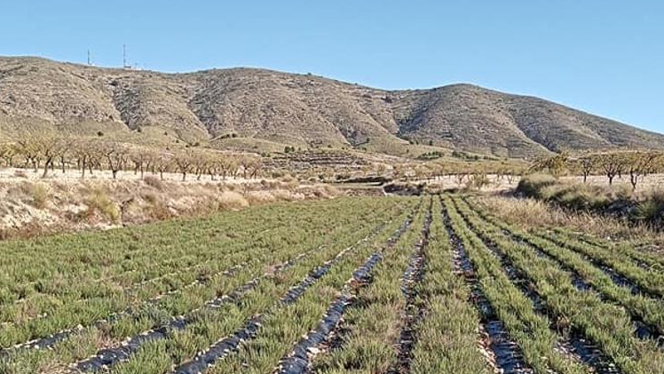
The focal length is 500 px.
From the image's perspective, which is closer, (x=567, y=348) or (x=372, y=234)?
(x=567, y=348)

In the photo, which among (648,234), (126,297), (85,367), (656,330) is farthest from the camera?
(648,234)

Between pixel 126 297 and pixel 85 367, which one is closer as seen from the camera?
pixel 85 367

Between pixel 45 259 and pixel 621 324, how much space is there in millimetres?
12874

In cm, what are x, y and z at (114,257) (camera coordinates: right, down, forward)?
(-600, 193, 1360)

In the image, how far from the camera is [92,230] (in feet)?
71.4

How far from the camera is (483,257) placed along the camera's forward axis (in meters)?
14.6

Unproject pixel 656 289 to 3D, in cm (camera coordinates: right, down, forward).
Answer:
(636, 200, 989)

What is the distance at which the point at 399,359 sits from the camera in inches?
254

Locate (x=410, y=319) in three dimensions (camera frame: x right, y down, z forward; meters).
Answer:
(1.30, 2.20, 8.30)

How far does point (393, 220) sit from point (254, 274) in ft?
53.9

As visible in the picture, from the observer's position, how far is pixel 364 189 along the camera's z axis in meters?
73.5

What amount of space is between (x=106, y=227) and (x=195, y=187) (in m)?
12.4

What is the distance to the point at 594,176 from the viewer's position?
240 ft

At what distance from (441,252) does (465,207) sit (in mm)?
24250

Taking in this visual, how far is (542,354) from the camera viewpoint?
6395mm

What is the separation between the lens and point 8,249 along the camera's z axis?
14773 millimetres

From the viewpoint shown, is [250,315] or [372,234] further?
[372,234]

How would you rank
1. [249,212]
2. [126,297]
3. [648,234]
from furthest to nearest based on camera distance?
[249,212]
[648,234]
[126,297]

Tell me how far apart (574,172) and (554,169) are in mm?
12673

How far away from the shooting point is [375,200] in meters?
50.2

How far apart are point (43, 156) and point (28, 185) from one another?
35.9 metres

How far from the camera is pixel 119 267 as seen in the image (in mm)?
12148
